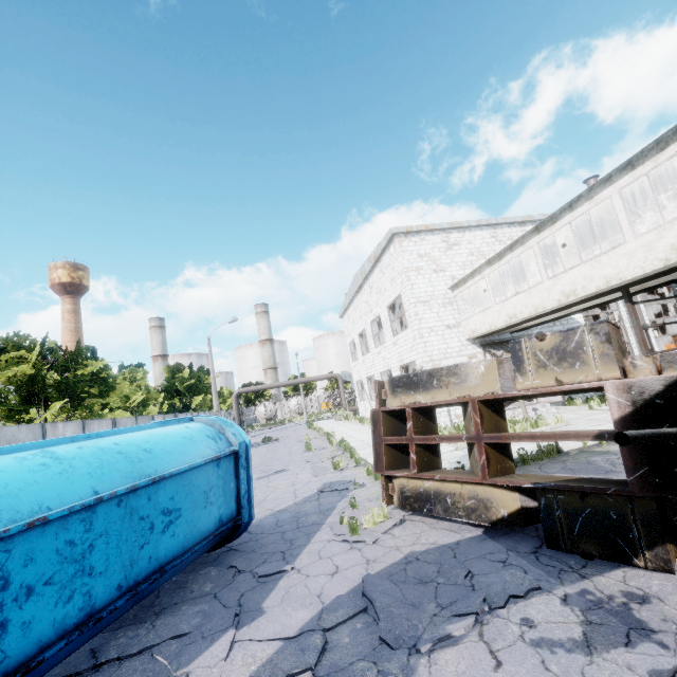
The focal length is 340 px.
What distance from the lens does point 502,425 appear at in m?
6.21

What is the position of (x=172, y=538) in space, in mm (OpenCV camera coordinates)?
(-2564, 3104, 5242)

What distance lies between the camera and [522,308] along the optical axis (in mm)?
14055

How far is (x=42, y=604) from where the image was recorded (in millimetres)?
3516

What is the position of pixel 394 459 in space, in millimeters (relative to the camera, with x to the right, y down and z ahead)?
(1227, 2677, 7480)

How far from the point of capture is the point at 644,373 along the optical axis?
4371 millimetres

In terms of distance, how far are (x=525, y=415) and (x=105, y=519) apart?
14.0 meters

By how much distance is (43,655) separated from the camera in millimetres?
3408

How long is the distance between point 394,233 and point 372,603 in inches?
693

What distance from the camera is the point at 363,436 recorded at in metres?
21.1

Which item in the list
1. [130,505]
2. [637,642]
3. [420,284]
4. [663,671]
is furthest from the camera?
[420,284]

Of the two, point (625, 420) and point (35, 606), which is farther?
point (625, 420)

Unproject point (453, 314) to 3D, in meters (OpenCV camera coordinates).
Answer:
(6.37, -1.32, 18.78)

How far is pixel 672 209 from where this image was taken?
22828 millimetres

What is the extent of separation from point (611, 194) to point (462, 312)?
9.49 m

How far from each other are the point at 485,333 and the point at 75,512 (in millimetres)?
17382

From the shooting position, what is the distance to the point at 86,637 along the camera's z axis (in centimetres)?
400

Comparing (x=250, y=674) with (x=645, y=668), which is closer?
(x=645, y=668)

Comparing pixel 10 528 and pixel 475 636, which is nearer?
pixel 10 528

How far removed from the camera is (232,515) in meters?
6.72

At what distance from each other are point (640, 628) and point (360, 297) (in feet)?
85.7

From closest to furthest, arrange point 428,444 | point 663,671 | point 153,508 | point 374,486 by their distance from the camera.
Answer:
point 663,671, point 153,508, point 428,444, point 374,486

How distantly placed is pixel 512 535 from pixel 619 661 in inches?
101
